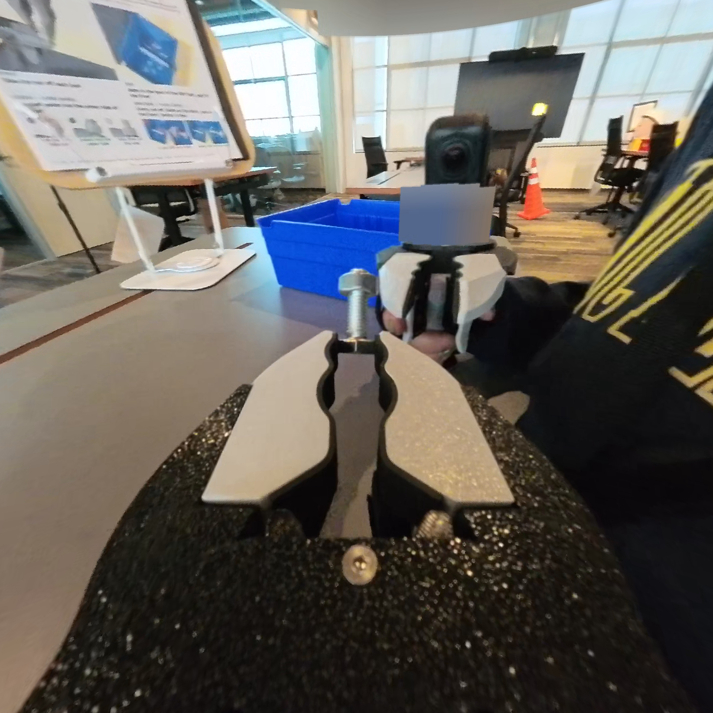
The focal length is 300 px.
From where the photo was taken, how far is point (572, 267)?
2.52m

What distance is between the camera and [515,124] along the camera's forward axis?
14.566ft

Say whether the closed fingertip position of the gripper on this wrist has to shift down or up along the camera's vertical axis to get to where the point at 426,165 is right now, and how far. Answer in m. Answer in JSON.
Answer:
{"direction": "up", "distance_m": 0.135}

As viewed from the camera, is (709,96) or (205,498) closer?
(205,498)

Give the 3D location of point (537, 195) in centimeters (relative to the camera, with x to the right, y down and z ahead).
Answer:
(237.3, -211.1, 391.3)

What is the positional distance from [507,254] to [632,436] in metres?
0.13

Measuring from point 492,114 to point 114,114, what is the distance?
5319mm

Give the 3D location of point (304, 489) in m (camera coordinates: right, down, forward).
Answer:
(-0.012, 0.030, 0.068)

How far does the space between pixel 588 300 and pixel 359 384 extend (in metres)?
0.19

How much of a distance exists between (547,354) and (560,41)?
7.28m

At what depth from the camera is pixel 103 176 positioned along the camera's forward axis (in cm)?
41.4

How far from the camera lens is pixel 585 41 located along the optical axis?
4.61 m

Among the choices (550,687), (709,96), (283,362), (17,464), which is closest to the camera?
(550,687)

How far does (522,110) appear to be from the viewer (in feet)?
14.23

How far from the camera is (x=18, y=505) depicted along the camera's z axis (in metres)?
0.19

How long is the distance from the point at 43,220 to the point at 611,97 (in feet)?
26.36

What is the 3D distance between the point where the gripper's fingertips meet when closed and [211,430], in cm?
8.1

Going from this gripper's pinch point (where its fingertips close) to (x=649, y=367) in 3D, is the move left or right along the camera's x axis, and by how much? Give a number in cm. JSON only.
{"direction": "right", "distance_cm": 12.3}

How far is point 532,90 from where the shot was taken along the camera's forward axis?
13.838 feet

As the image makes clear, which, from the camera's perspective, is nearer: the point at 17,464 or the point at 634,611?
the point at 634,611

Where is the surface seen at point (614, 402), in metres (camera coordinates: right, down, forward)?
(0.118, 0.021, 0.137)

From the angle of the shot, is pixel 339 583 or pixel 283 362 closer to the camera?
pixel 339 583

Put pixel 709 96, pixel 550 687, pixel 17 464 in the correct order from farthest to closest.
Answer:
pixel 17 464, pixel 709 96, pixel 550 687

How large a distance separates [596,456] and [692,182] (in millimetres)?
131

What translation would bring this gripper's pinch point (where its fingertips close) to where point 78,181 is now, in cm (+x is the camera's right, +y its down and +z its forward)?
(-37.9, -23.0, 26.4)

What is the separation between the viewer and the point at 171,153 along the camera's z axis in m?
0.48

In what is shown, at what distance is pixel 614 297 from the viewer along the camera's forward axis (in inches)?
6.12
